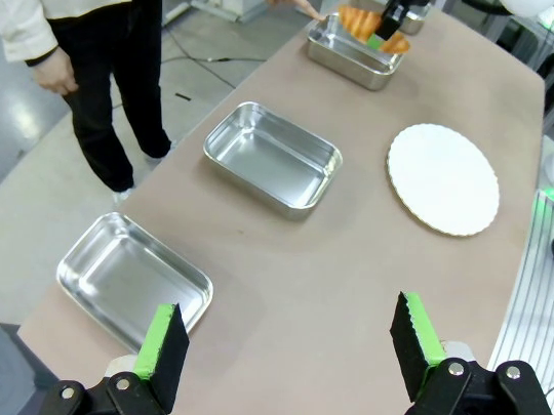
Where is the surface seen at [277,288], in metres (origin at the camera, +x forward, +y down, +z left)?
(0.495, 0.109, -0.001)

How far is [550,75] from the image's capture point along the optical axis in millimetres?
1626

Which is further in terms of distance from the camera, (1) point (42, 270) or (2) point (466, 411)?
(1) point (42, 270)

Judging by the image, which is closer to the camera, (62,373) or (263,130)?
(62,373)

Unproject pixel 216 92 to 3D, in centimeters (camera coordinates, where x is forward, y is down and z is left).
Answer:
(184.3, -59.4, 30.6)

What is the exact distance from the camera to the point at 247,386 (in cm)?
43.0

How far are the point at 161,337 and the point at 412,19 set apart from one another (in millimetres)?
883

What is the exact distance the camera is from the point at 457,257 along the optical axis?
54.5 cm

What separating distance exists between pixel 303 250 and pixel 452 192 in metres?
0.289

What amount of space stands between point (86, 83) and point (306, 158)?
2.261 ft

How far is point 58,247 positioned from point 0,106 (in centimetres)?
107.5

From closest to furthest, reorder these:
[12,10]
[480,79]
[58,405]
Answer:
[58,405] < [12,10] < [480,79]

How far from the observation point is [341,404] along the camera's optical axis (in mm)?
431

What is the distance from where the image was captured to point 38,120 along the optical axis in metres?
1.676

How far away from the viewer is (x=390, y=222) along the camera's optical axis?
1.839 ft

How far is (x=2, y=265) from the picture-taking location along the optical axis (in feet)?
4.334

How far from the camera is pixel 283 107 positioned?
0.645m

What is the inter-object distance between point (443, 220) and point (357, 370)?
274 millimetres

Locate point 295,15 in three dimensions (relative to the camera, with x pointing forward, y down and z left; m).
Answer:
(2.217, -1.254, -0.134)

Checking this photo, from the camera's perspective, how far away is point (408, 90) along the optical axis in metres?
0.709

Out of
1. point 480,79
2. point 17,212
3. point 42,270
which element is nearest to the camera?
point 480,79

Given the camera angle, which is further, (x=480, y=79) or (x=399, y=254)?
(x=480, y=79)

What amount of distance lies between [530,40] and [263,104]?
84.97 inches
